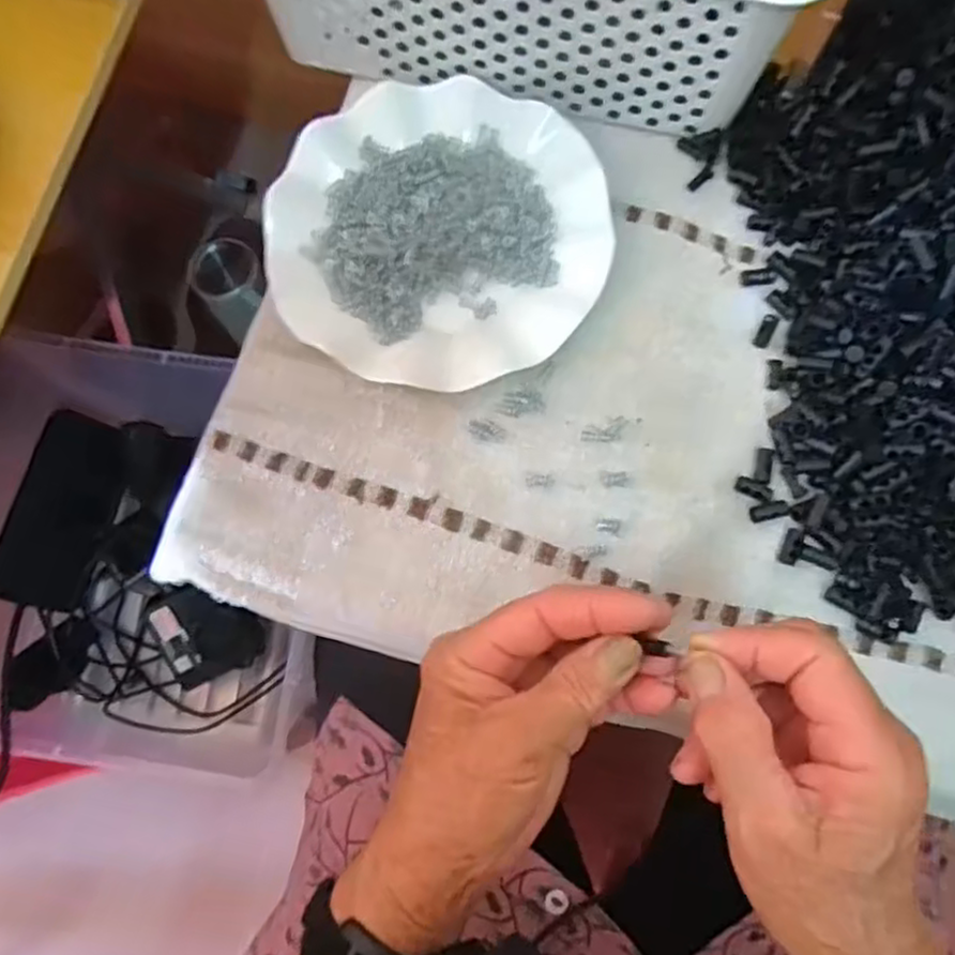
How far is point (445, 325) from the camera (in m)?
0.405
